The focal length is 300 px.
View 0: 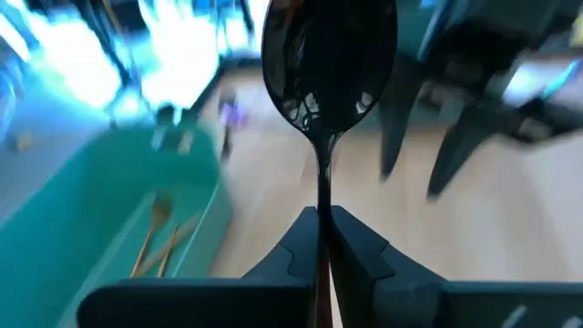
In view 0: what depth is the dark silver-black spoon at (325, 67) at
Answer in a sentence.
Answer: I'd estimate 9.3 cm.
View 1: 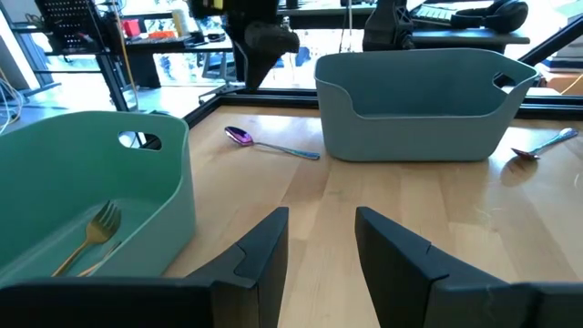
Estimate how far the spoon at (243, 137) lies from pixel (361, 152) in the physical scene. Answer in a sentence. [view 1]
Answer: It's about 20.4 cm.
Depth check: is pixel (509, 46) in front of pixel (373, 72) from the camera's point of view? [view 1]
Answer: Nope
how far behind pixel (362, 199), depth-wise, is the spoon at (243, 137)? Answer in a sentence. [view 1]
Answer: I'd say 14.5 cm.
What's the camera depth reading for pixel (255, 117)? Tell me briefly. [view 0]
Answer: 53.6 cm from the camera.
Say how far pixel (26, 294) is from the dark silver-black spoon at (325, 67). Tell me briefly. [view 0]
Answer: approx 38.0 cm
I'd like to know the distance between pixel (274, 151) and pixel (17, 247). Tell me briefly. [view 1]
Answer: Somewhere around 32.2 cm.
